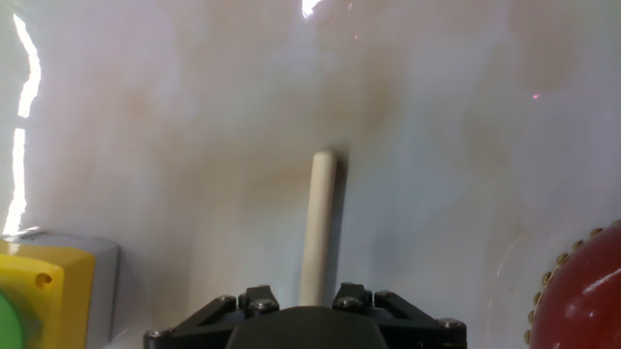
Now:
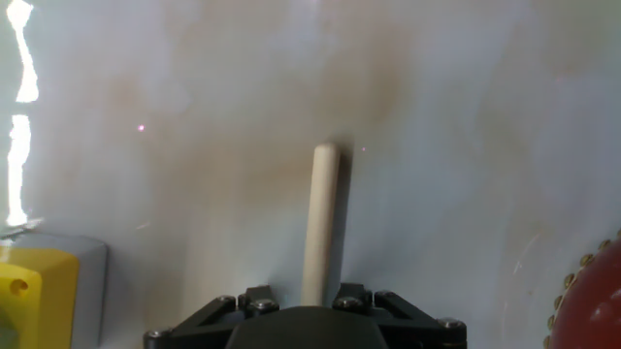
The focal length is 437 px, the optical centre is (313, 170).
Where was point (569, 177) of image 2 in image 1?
[545, 184]
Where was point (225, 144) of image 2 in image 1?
[230, 152]
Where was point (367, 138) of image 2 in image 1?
[361, 146]
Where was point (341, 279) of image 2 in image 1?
[338, 279]
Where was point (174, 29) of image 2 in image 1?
[184, 46]
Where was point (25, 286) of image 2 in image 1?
[49, 280]
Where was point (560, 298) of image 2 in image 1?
[539, 294]
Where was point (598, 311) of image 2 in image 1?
[573, 306]
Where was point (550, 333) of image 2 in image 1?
[530, 327]
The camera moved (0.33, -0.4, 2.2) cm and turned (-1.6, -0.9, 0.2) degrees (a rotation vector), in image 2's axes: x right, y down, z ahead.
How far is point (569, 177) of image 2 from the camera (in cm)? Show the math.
Match in image 1: (545, 184)
Lens distortion: small
With the camera's turn undone = (545, 184) rotated by (1.6, 0.9, -0.2) degrees = (554, 171)
Parallax in x = 554 - 569 = -15 px
Pixels from centre = 554 - 313 = 241 px
Depth = (focal length × move right - pixels from centre × move ahead) / parallax = (437 × 0.33 - 241 × 2.2) / (-15) = (144.21 - 530.2) / (-15) = -385.99 / (-15) = 25.7 cm
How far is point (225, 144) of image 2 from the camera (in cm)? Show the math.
Match in image 1: (230, 152)
Lens distortion: small
With the camera's turn undone = (230, 152) rotated by (1.6, 0.9, -0.2) degrees = (237, 140)
Parallax in x = 237 - 225 = 12 px
Pixels from centre = 237 - 313 = -76 px
Depth = (focal length × move right - pixels from centre × move ahead) / parallax = (437 × 0.33 - (-76) × 2.2) / 12 = (144.21 - (-167.2)) / 12 = 311.41 / 12 = 26.0 cm
